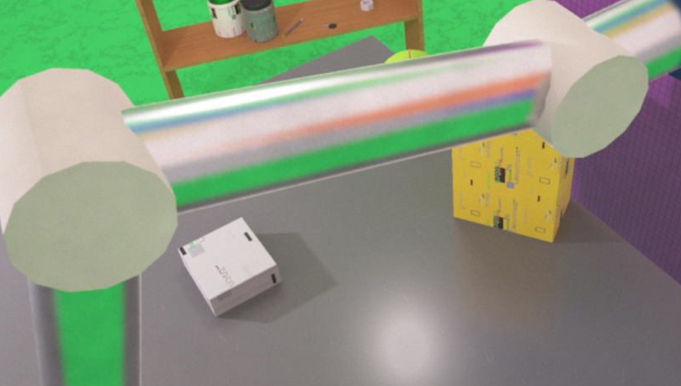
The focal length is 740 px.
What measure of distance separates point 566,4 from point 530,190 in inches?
22.39

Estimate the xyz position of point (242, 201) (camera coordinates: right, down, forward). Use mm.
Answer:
(-110, 9, 832)

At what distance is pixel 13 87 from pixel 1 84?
2.560m

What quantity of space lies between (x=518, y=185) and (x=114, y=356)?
46.0cm

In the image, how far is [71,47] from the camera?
8.962 ft

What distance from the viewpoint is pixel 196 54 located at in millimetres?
1987

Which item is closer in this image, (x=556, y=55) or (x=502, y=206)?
(x=556, y=55)

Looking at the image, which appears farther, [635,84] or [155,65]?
[155,65]

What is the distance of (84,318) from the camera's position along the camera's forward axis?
316 millimetres

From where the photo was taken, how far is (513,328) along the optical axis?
668 millimetres

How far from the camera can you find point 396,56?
869mm

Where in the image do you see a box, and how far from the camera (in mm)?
(230, 265), 728 mm

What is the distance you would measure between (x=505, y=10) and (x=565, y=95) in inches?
90.62

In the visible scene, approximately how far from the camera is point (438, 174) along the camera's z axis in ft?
2.704

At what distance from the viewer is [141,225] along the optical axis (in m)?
0.286

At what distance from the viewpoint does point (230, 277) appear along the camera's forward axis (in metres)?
0.717

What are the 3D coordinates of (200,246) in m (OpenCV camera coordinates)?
(-0.141, 0.054, 0.752)

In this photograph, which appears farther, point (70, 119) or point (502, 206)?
point (502, 206)
